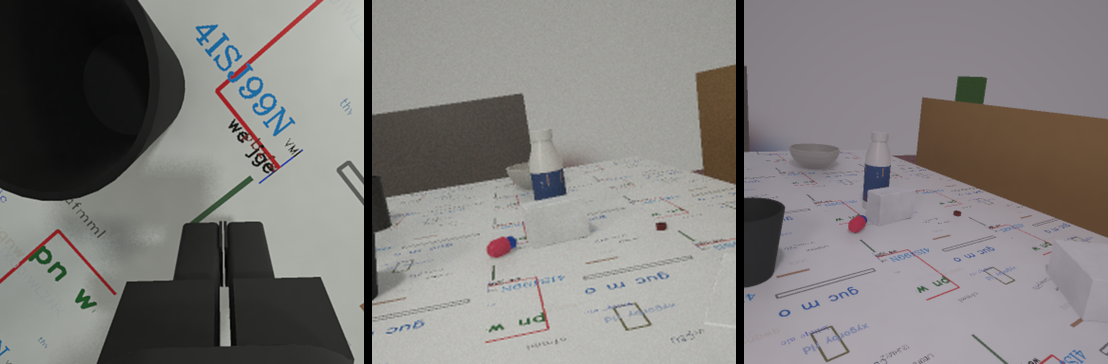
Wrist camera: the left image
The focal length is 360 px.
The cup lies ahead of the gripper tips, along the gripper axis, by 1.7 inches.
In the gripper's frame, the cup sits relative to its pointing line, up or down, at 2.0 inches up.
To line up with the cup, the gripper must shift left.
